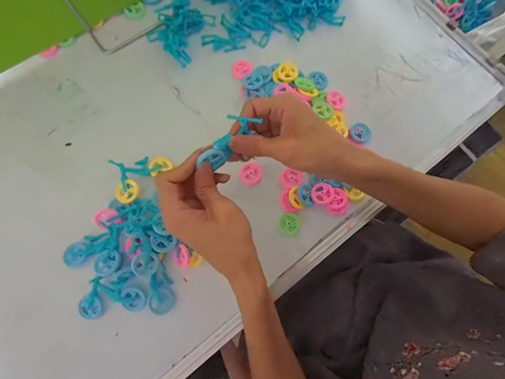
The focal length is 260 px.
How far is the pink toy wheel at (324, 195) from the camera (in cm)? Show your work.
Edge pixels: (310, 193), (334, 193)
Real span ~ 3.1 cm
Span in pixels = 334 - 310 = 24 px
Distance from the camera = focal length * real span / span in pixels = 260 * 3.1 / 24 = 33.6 cm
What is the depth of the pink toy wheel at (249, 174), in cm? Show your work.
Edge pixels: (251, 162), (251, 186)
Real span ~ 3.2 cm
Span in pixels = 186 - 162 = 24 px
Distance from the camera = focal length * real span / span in pixels = 260 * 3.2 / 24 = 34.7 cm
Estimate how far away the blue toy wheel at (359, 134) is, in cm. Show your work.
Edge pixels: (349, 133), (371, 133)
Real span ~ 3.2 cm
Span in pixels = 371 - 349 = 22 px
Distance from the camera = focal length * real span / span in pixels = 260 * 3.2 / 22 = 37.8 cm
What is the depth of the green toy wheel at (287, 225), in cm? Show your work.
Edge pixels: (277, 224), (301, 224)
Real span ~ 3.2 cm
Span in pixels = 301 - 277 = 24 px
Distance from the camera = focal length * real span / span in pixels = 260 * 3.2 / 24 = 34.7 cm
